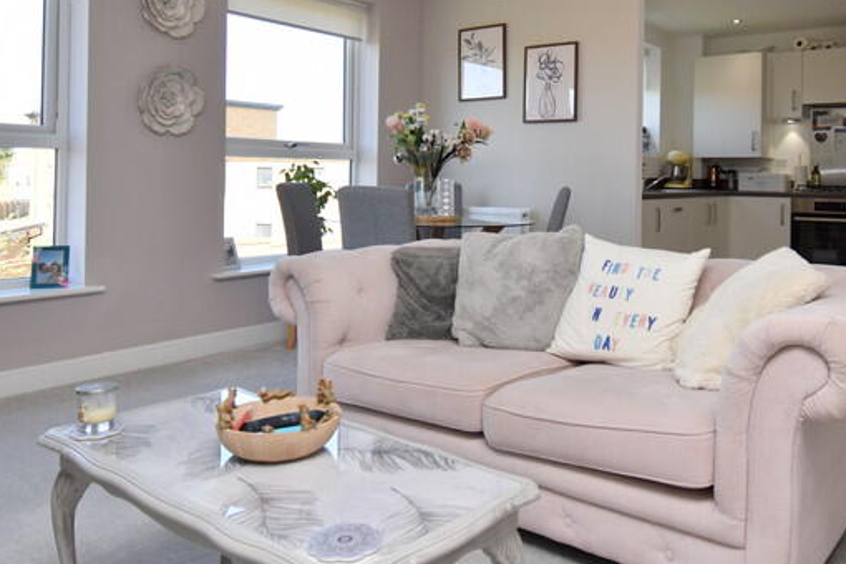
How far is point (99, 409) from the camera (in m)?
1.428
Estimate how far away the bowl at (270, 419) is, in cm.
140.5
